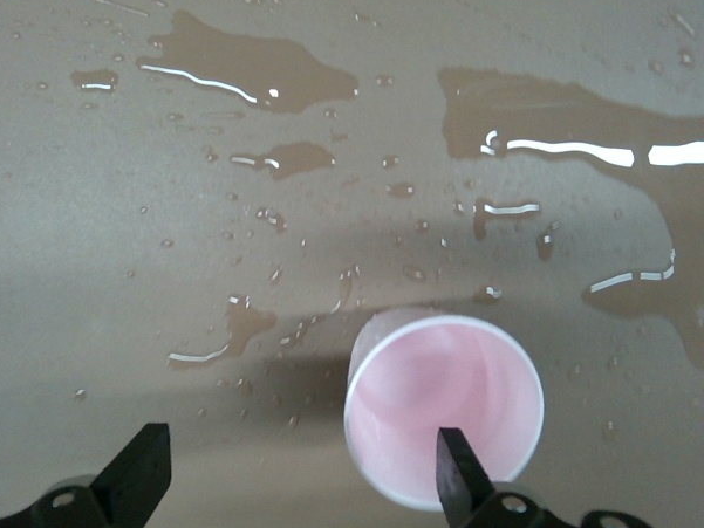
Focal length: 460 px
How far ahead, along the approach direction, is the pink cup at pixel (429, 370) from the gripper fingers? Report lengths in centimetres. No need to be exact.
9
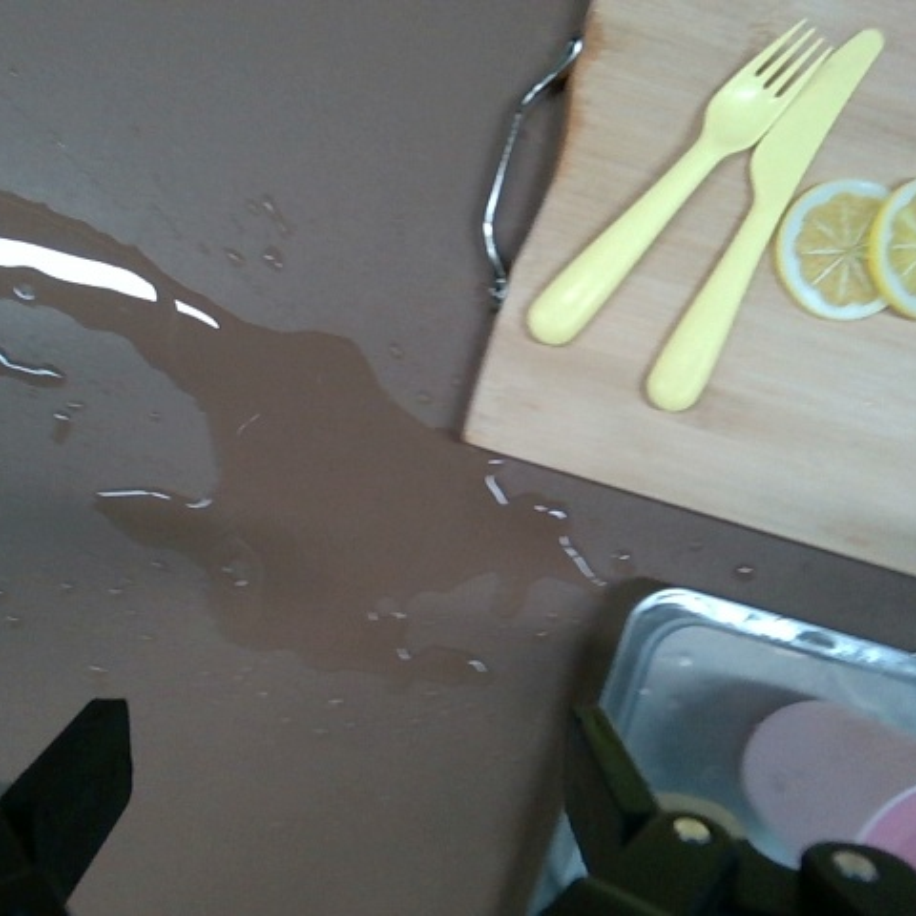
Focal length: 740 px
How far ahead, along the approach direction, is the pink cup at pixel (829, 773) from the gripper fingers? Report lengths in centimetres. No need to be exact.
9
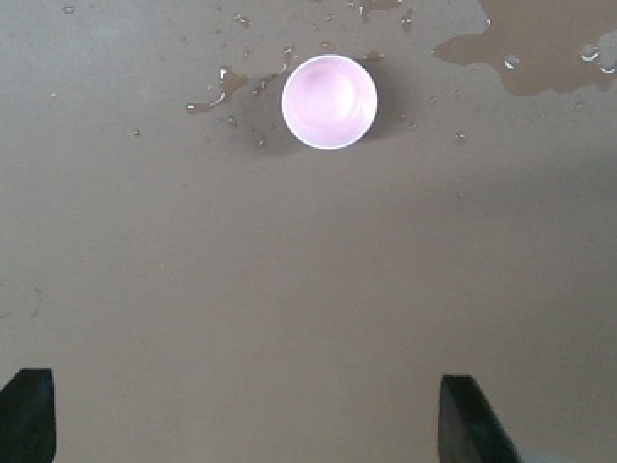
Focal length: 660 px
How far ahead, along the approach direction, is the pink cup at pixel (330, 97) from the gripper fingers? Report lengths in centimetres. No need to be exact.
42
